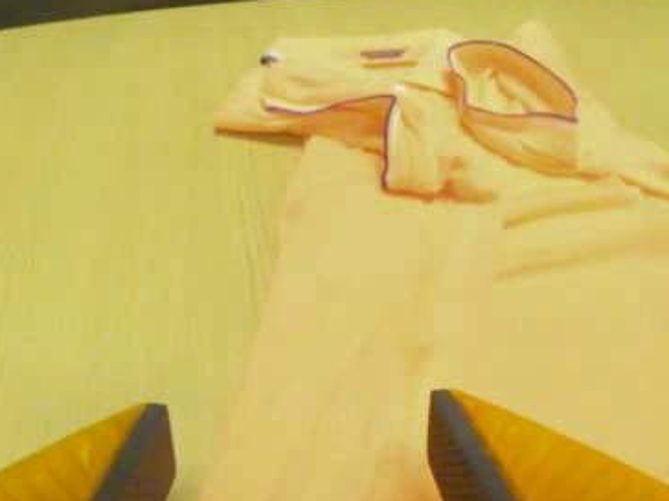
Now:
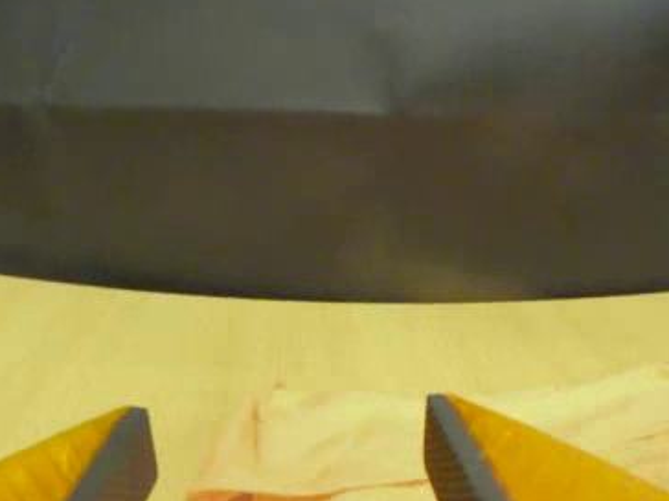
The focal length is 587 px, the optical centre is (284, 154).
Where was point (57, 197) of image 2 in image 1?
out of view
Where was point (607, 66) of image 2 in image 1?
out of view
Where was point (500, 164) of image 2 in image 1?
out of view
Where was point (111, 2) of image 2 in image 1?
out of view
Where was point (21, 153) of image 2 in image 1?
out of view
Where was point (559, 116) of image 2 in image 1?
out of view
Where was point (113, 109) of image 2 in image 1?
out of view
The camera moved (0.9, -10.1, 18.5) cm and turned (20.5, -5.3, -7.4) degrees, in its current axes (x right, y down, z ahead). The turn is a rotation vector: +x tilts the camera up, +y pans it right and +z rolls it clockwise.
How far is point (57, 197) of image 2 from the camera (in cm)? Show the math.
Match in image 1: out of view, so can't triangulate
Depth by eye: about 52.5 cm
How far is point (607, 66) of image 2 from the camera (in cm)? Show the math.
Match in image 1: out of view, so can't triangulate
Depth by eye: about 46.3 cm
